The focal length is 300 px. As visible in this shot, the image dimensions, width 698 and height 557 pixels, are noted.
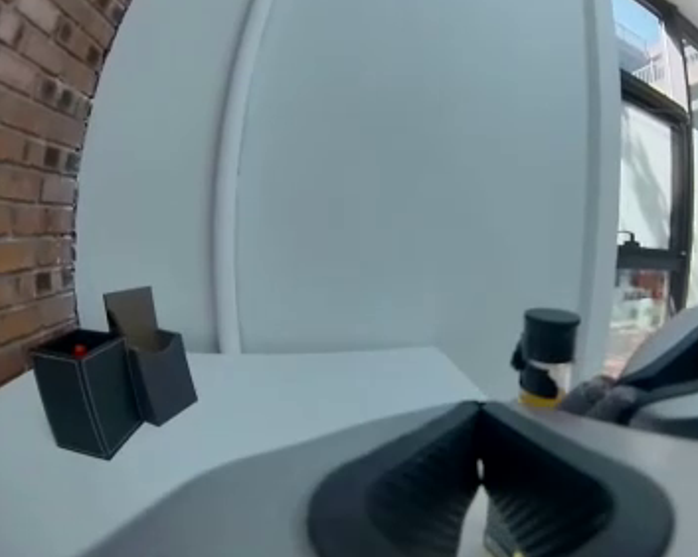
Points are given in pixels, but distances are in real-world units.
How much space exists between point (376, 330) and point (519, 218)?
42.1 centimetres

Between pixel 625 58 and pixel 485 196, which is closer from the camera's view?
pixel 485 196

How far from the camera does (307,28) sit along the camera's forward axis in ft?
1.825

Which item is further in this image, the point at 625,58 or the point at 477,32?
the point at 625,58

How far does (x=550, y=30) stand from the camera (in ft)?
1.724

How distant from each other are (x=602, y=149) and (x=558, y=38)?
352mm

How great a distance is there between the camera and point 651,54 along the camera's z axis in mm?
713

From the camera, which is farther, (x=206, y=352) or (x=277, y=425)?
(x=206, y=352)

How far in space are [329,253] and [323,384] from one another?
0.831ft

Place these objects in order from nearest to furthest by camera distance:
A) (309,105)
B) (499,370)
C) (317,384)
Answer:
1. (317,384)
2. (309,105)
3. (499,370)

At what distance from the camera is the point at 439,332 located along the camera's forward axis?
646 mm

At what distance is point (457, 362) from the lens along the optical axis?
0.657 metres

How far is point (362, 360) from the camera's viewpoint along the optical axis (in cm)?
59.0

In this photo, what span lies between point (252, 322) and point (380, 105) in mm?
521

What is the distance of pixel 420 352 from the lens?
2.025 feet

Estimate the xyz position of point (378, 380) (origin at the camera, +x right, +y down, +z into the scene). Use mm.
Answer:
(44, 174, 506)

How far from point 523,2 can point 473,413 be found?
98.0 centimetres

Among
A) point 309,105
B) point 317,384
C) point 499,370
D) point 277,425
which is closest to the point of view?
point 277,425

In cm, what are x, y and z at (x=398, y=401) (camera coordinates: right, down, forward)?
(6.5, 18.6, 43.4)

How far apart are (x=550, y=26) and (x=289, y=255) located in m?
0.908

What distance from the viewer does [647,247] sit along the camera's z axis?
836 millimetres

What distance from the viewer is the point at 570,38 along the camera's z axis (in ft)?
1.721

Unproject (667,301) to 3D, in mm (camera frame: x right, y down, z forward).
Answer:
(1530, 153, 912)
